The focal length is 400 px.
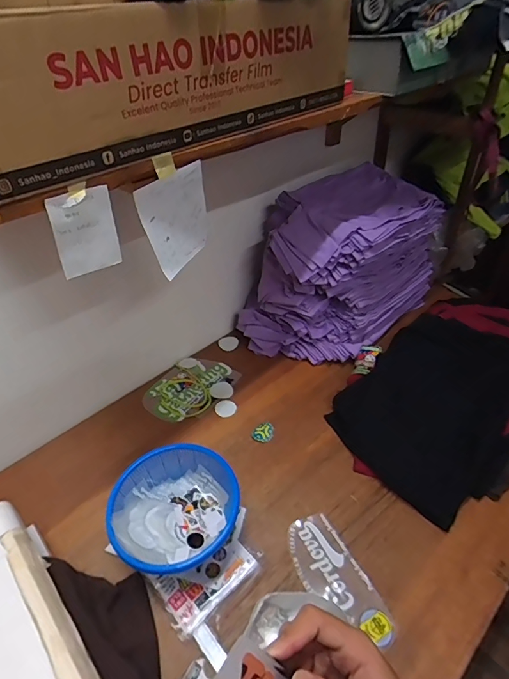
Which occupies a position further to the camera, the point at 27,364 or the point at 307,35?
the point at 27,364

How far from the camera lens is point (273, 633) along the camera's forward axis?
2.181 feet

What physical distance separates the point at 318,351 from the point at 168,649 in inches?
29.55

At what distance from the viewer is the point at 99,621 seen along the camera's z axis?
65.3 centimetres

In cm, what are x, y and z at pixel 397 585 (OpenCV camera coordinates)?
(25.9, 44.7, 72.0)

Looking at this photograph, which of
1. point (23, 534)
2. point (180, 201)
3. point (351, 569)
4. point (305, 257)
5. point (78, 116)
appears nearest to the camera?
point (78, 116)

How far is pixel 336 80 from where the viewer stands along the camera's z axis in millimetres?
687

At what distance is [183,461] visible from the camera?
833 mm

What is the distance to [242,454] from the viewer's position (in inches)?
36.30

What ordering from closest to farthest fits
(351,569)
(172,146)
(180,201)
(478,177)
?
(172,146) < (180,201) < (351,569) < (478,177)

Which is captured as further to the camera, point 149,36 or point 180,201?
point 180,201

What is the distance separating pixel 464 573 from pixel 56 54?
0.982 meters

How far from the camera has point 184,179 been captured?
1.858 ft

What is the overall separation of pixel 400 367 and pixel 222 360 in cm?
49.2

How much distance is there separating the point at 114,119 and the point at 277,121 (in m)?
0.275

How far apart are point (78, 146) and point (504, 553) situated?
0.978m

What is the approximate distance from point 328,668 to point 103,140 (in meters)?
0.553

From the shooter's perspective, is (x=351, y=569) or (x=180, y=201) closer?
(x=180, y=201)

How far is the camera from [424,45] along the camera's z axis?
71.9 cm

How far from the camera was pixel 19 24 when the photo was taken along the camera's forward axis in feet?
1.194

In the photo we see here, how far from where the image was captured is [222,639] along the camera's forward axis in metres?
0.665

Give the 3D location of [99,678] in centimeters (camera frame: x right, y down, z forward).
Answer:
(-20.4, 44.6, 52.3)

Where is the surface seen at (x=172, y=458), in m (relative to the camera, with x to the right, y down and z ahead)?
(-0.171, 0.248, 0.828)
